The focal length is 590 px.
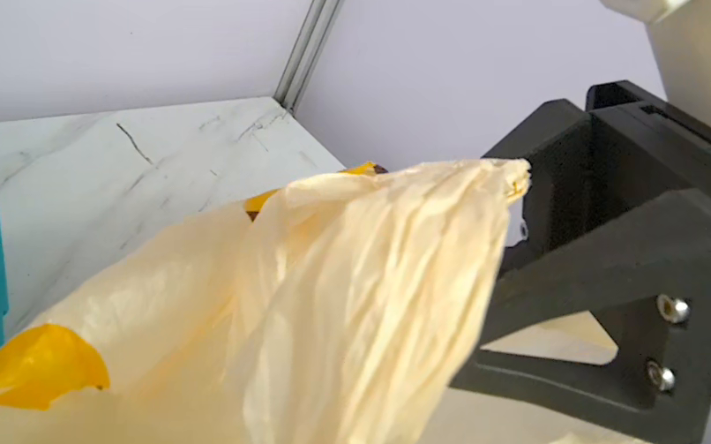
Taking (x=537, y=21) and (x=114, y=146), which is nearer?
(x=114, y=146)

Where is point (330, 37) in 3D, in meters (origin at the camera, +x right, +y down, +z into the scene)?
(-0.040, -0.265, 0.880)

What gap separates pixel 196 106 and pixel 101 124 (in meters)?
0.144

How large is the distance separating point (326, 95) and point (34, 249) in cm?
51.8

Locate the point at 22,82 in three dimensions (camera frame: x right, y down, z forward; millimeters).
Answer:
(-342, -135, 587)

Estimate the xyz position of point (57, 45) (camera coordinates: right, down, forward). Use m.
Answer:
(-0.308, -0.172, 0.590)

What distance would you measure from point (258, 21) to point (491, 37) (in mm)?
314

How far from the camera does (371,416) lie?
86mm

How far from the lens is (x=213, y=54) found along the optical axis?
2.534 feet

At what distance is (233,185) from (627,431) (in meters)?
0.566

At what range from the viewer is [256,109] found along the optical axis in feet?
2.743

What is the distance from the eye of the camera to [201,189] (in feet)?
2.122

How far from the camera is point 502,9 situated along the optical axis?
2.385 feet

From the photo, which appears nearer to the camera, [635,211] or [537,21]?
[635,211]

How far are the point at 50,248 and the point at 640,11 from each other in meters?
0.485

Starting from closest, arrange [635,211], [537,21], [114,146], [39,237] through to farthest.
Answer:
[635,211], [39,237], [114,146], [537,21]

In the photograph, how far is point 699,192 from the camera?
0.150 meters

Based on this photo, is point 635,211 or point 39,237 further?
point 39,237

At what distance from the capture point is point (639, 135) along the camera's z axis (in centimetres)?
17.4

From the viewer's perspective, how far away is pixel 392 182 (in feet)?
0.374

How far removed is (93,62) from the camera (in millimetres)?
634

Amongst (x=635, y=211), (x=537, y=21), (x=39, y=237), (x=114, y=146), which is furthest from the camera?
(x=537, y=21)

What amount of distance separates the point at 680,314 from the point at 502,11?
0.650 m
